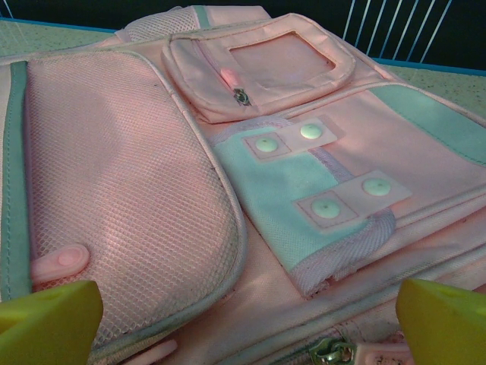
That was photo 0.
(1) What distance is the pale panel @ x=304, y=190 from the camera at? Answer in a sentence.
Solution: Along the camera's viewing axis, the pale panel @ x=304, y=190 is 157 mm out.
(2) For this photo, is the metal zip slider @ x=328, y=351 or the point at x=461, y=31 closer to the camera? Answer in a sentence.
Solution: Looking at the metal zip slider @ x=328, y=351 and the point at x=461, y=31, what sits nearer the lens is the metal zip slider @ x=328, y=351.
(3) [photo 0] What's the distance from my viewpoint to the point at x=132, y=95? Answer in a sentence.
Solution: The camera sees the point at x=132, y=95 at a depth of 197 mm.
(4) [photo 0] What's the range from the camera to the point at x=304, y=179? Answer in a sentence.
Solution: From the lens, the point at x=304, y=179 is about 163 mm away.
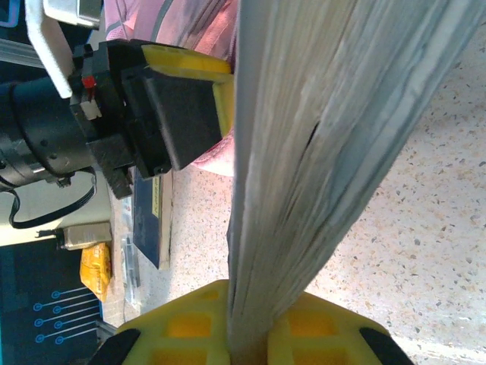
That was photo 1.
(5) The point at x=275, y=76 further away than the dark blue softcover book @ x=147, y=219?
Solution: No.
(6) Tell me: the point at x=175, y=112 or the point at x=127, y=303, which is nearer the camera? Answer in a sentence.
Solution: Between the point at x=127, y=303 and the point at x=175, y=112, the nearer to the camera turns out to be the point at x=175, y=112.
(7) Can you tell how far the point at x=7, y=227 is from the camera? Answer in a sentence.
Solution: The z-distance from the camera to the point at x=7, y=227 is 536 mm.
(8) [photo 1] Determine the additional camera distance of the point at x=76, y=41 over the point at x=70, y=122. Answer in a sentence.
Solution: The point at x=76, y=41 sits deeper in the scene than the point at x=70, y=122, by 617 mm.
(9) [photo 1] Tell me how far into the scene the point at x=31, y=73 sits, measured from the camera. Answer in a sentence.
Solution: The photo places the point at x=31, y=73 at a depth of 800 mm.
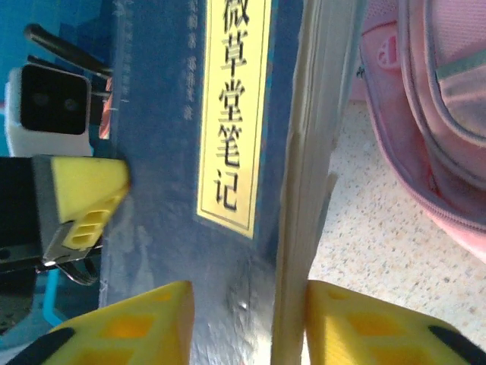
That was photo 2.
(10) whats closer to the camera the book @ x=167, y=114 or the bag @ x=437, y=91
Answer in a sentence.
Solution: Checking the book @ x=167, y=114 against the bag @ x=437, y=91, the one with less depth is the book.
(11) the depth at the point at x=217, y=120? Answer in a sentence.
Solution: The point at x=217, y=120 appears at a camera distance of 94 mm.
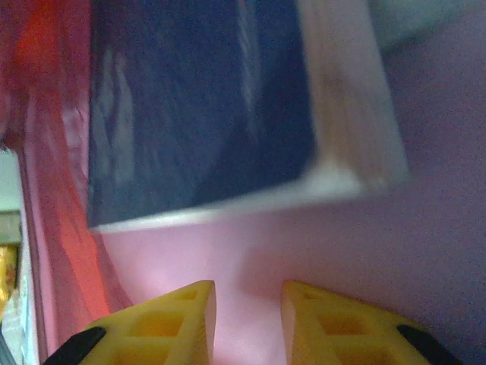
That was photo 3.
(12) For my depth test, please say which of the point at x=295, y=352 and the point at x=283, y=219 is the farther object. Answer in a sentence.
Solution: Of the point at x=295, y=352 and the point at x=283, y=219, the one farther from the camera is the point at x=283, y=219.
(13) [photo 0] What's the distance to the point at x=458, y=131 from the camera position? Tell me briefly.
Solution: The depth of the point at x=458, y=131 is 191 mm.
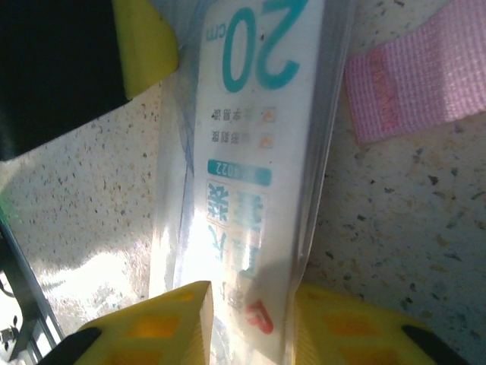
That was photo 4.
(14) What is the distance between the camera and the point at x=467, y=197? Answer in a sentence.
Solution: The estimated depth of the point at x=467, y=197 from the camera is 74 mm.
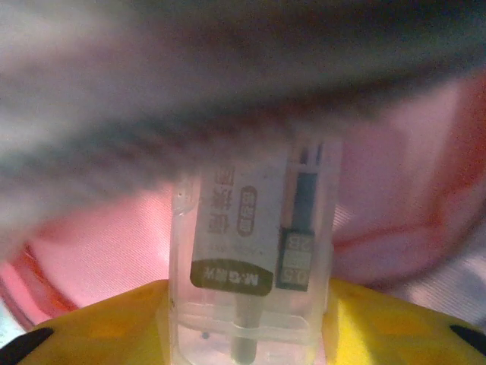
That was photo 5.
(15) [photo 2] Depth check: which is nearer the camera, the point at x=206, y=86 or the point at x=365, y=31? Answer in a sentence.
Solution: Between the point at x=206, y=86 and the point at x=365, y=31, the one more in the foreground is the point at x=206, y=86.
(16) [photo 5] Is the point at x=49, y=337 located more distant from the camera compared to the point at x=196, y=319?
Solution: No.
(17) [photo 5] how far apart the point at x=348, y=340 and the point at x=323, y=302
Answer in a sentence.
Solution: The segment joining the point at x=348, y=340 and the point at x=323, y=302 has a length of 17 mm.
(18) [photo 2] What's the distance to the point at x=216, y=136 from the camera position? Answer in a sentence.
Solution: The point at x=216, y=136 appears at a camera distance of 95 mm.
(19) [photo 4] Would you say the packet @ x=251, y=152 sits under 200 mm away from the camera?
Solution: Yes.
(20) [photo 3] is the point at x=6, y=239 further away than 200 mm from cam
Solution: Yes.
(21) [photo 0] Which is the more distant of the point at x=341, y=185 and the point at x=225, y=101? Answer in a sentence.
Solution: Of the two, the point at x=341, y=185 and the point at x=225, y=101, the farther is the point at x=225, y=101.
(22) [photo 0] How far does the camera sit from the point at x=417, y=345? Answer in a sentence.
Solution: Measured from the camera, the point at x=417, y=345 is 84 mm away.
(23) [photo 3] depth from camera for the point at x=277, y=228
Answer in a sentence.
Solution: The point at x=277, y=228 lies at roughly 93 mm from the camera.
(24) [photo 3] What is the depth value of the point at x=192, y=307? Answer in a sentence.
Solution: The distance from the camera to the point at x=192, y=307 is 72 mm.
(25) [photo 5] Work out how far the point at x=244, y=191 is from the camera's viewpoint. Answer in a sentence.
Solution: Along the camera's viewing axis, the point at x=244, y=191 is 81 mm out.
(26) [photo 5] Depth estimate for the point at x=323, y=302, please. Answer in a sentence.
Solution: Seen from the camera, the point at x=323, y=302 lies at a depth of 84 mm.
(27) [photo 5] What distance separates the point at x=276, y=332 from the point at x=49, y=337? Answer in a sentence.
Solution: distance from the point at x=276, y=332 to the point at x=49, y=337 is roughly 54 mm
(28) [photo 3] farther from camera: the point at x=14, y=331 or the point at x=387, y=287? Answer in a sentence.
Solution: Between the point at x=14, y=331 and the point at x=387, y=287, the more distant from the lens is the point at x=14, y=331.
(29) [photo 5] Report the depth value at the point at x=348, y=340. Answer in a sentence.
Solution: Seen from the camera, the point at x=348, y=340 lies at a depth of 67 mm.
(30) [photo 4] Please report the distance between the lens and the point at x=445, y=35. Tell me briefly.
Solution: The point at x=445, y=35 is at a depth of 74 mm.
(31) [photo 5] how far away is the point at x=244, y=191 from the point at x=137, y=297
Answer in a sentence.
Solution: The point at x=244, y=191 lies at a distance from the point at x=137, y=297 of about 40 mm.
